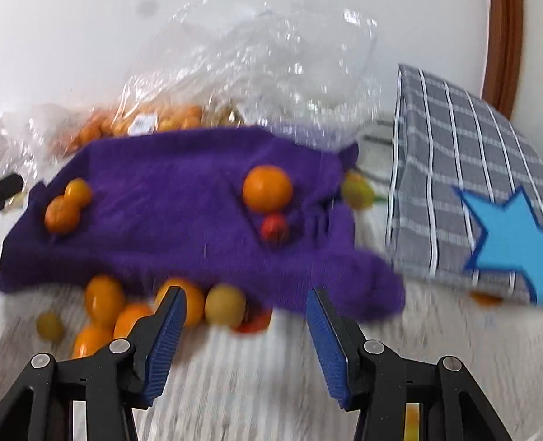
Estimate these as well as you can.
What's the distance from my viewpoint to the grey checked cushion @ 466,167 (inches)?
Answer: 10.2 in
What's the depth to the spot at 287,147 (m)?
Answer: 0.303 m
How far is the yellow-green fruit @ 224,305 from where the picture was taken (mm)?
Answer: 168 mm
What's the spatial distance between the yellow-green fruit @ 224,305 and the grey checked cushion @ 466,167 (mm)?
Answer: 294 mm
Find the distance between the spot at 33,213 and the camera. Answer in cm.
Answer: 22.8 cm
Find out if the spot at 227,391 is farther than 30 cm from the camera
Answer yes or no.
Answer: no
